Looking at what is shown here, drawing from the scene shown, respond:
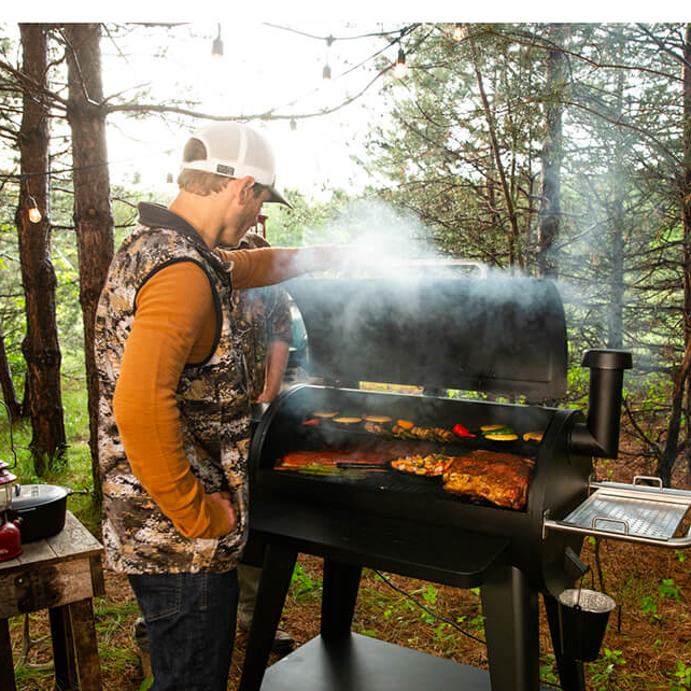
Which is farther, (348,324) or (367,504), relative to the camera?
(348,324)

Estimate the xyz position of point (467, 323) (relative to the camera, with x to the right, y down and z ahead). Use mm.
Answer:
(472, -83, 2495)

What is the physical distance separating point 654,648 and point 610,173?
130 inches

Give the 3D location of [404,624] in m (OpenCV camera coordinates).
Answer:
(0.33, 1.55, 3.48)

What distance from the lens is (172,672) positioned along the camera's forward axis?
1.61 meters

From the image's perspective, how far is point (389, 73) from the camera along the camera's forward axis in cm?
575

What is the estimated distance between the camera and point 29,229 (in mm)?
5688

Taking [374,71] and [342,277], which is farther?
[374,71]

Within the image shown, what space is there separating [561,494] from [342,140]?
4.97m

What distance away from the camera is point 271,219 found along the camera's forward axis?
7.83 metres

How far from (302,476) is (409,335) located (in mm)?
726

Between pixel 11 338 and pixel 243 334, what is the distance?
785 cm

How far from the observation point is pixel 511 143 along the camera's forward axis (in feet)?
16.2

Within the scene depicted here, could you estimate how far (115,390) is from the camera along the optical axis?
1493 millimetres

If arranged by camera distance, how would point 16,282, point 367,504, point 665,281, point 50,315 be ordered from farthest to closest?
point 16,282 → point 50,315 → point 665,281 → point 367,504

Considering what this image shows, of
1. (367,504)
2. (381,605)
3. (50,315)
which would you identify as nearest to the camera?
(367,504)

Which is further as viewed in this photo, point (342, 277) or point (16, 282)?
point (16, 282)

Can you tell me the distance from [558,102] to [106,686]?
12.1ft

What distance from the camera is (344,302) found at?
2760 mm

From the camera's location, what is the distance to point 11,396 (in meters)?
6.89

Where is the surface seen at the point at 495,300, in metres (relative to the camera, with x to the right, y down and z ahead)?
(0.56, -0.16, 2.42)

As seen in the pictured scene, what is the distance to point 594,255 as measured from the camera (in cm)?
512

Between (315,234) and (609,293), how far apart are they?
9.16ft
